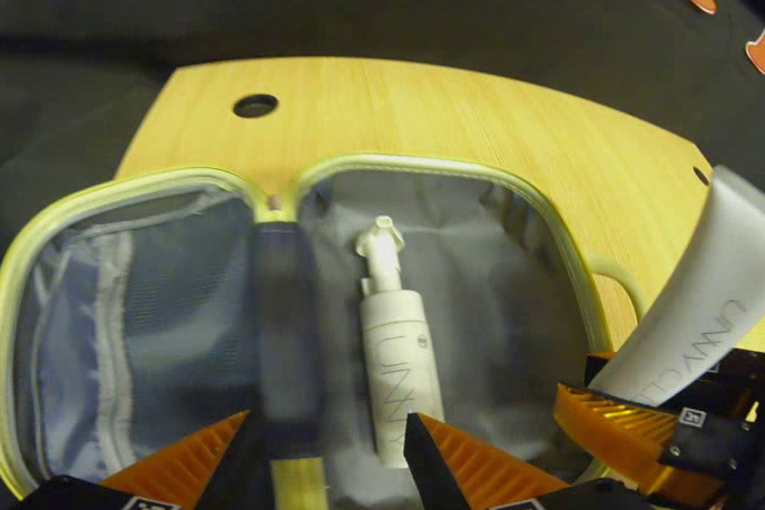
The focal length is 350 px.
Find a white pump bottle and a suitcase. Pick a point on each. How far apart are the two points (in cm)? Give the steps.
White pump bottle: pixel (396, 362), depth ≈ 21.3 cm
Suitcase: pixel (291, 205), depth ≈ 22.5 cm
Gap in the image plane ≈ 13.2 cm
Depth gap = 22.5 - 21.3 = 1.2 cm
Distance = √(gap in the image plane² + depth gap²) = √(13.2² + 1.2²) = 13.3 cm
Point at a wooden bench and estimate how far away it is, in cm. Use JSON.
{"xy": [424, 111], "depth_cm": 38.9}
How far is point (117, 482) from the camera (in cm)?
7.5
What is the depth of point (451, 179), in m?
0.262
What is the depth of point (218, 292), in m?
0.221
